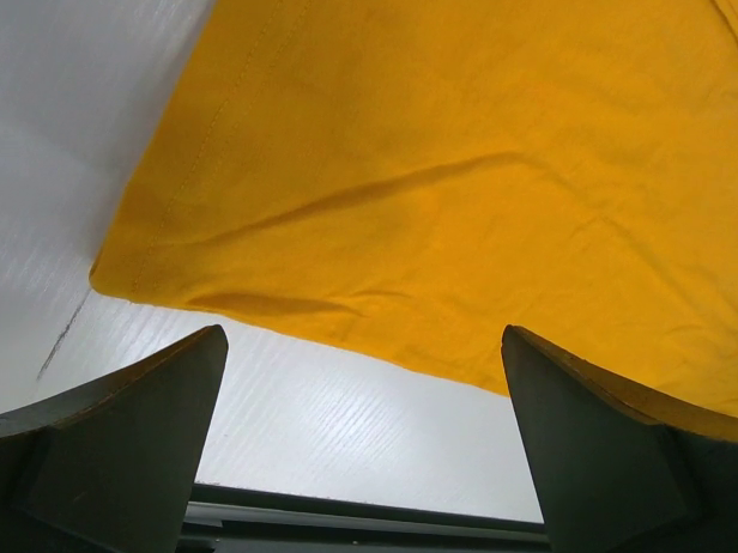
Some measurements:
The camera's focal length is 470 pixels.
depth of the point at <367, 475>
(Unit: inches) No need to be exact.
I'd estimate 11 inches.
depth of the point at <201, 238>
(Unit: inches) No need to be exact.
I'd estimate 6 inches.
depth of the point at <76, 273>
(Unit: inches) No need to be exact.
I'd estimate 6 inches.
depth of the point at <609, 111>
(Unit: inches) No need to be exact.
I'd estimate 8 inches.
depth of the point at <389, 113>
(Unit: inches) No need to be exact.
I'd estimate 6 inches.
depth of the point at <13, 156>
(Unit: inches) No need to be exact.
I'd estimate 5 inches.
